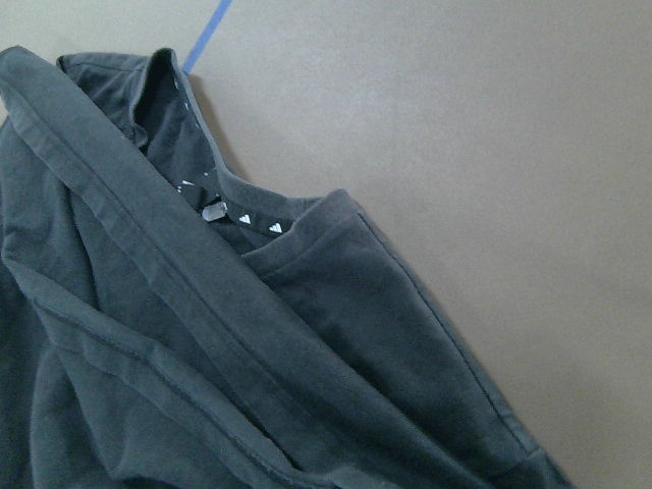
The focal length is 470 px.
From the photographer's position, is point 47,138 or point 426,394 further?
point 47,138

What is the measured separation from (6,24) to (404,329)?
52.8 cm

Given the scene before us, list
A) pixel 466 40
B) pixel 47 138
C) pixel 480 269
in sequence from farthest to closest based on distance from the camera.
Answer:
pixel 47 138 > pixel 466 40 > pixel 480 269

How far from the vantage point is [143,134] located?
334 millimetres

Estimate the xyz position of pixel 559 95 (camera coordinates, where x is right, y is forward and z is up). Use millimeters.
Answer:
(103, 208, 65)

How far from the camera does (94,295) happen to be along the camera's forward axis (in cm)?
32.1

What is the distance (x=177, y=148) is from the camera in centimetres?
31.5

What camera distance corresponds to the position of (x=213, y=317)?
0.824 feet

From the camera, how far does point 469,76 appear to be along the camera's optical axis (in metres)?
0.23

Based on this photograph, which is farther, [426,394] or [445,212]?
[445,212]

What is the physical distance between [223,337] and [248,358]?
1.9cm

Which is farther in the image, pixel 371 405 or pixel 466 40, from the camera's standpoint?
pixel 466 40

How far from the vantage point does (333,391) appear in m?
0.21

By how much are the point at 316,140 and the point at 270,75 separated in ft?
0.20

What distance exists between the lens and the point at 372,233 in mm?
221

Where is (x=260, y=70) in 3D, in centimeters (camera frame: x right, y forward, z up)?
(-4.2, 29.8, 10.9)

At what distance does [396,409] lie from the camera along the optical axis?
0.655 feet

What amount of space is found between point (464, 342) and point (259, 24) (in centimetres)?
23.7

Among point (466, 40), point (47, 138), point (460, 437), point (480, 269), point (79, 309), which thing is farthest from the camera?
point (47, 138)

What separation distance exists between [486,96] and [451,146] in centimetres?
2.8

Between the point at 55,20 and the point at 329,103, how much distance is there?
332 mm

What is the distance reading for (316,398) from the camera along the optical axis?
21.4 cm

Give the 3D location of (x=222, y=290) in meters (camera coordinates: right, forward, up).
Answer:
(-0.056, 0.250, -0.025)
